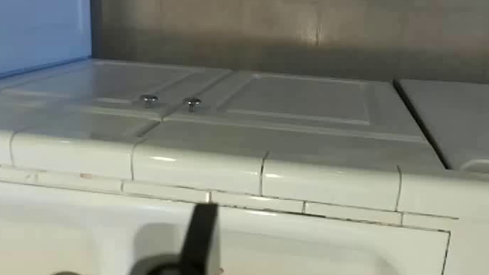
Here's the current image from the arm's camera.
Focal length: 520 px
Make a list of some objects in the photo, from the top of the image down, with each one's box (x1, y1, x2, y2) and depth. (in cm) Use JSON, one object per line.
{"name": "white cabinet", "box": [0, 60, 229, 120], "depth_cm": 94.3}
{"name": "white cabinet", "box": [171, 72, 425, 142], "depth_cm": 91.2}

